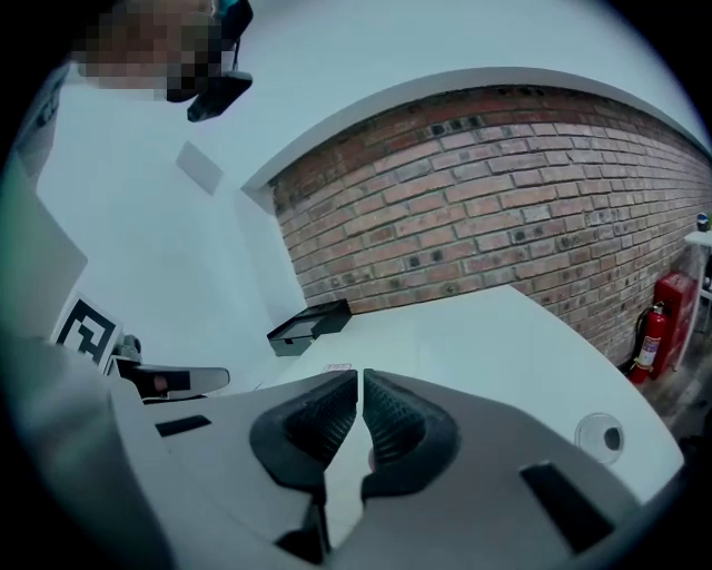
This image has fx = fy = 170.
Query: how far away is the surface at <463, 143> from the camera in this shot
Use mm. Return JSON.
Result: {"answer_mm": 475}
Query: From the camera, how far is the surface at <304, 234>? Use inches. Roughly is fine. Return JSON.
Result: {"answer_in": 32}
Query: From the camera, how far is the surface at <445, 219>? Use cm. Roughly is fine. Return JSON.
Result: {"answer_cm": 58}
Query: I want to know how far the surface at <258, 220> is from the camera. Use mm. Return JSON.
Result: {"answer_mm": 752}
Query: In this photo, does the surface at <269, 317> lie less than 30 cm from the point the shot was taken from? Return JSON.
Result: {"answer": false}
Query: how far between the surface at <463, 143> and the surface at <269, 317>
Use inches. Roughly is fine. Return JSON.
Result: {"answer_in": 43}
